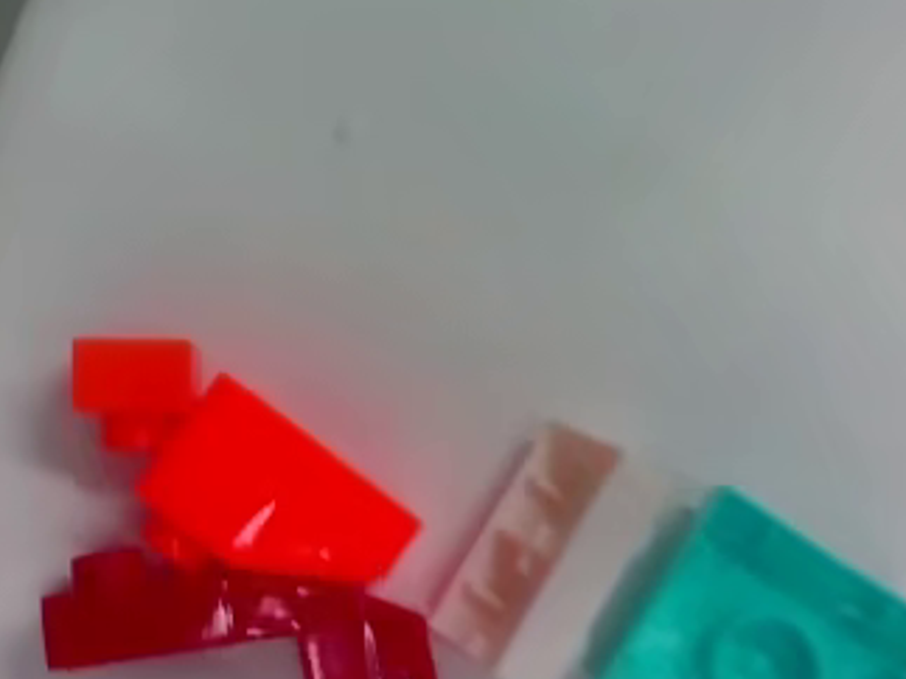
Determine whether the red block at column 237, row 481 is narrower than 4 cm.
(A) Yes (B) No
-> (A) Yes
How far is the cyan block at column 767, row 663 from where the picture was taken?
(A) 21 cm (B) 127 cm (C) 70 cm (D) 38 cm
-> (A) 21 cm
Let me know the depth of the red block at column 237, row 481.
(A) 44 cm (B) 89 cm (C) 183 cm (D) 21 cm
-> (D) 21 cm
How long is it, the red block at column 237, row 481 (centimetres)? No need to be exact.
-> 3 cm.
